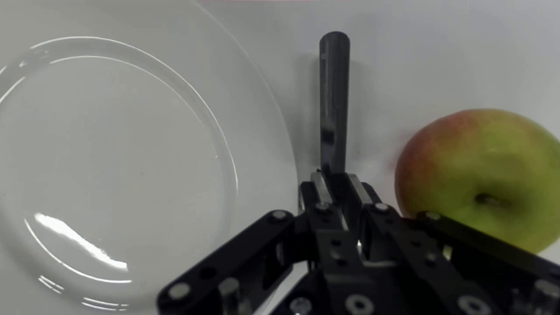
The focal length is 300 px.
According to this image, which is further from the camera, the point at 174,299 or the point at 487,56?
the point at 487,56

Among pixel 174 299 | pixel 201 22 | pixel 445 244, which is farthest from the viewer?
pixel 201 22

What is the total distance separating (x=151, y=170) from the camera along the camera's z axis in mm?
194

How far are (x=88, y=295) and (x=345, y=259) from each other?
8.48 inches

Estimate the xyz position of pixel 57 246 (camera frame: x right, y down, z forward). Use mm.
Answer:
(-155, 64, 213)

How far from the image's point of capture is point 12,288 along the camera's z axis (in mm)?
216

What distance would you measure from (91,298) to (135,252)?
5.3cm

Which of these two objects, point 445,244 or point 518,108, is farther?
point 518,108

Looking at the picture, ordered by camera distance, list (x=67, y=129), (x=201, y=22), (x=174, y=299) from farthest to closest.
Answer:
(x=67, y=129) > (x=201, y=22) > (x=174, y=299)

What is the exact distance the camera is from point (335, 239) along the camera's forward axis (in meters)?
0.097

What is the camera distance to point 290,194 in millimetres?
184

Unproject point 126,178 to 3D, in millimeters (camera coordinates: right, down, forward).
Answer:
(-98, 14, 197)

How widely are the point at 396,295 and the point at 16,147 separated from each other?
9.59 inches

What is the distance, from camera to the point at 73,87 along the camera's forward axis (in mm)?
188

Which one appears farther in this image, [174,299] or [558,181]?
[558,181]

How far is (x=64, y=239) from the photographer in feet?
0.695

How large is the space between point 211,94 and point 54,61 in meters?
0.104

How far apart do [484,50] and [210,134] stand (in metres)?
0.163

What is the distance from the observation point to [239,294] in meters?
0.088

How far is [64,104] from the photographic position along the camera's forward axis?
0.192 m

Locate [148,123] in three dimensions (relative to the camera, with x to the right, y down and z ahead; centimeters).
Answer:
(-7.9, -2.1, 18.7)

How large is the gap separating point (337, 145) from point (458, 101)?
0.248 ft

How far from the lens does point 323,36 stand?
0.521 feet
